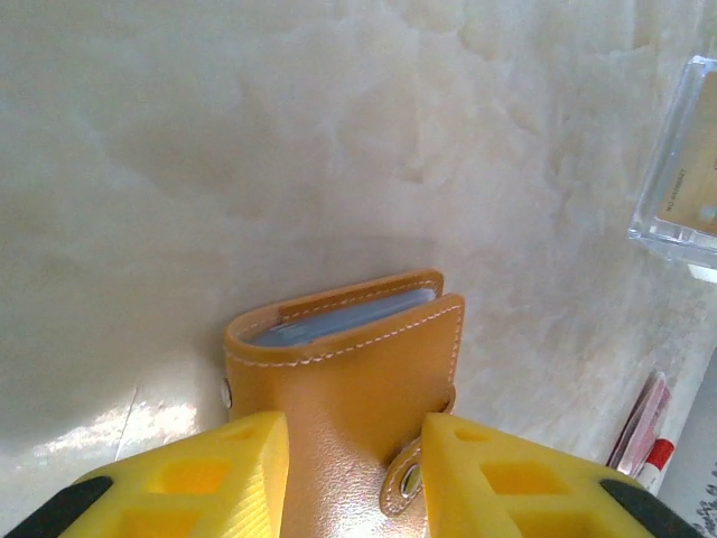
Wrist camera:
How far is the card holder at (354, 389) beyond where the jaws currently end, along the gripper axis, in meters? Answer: 0.015 meters
